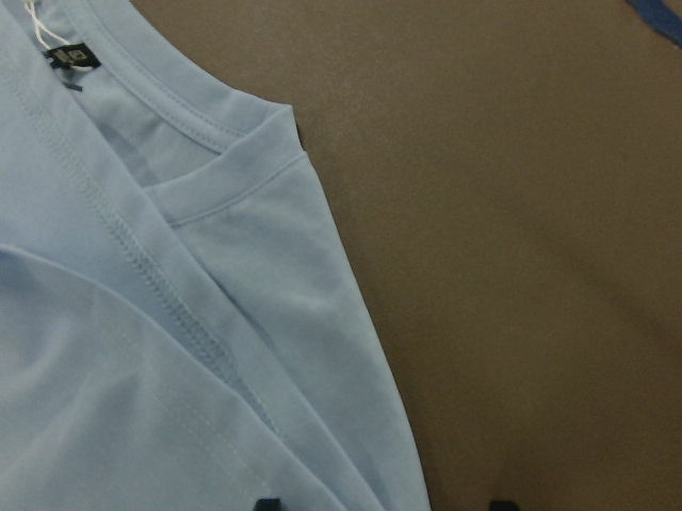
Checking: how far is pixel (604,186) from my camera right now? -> approx. 16.2 centimetres
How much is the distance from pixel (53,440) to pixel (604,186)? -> approx. 20.2 centimetres
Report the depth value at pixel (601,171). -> approx. 16.4 centimetres
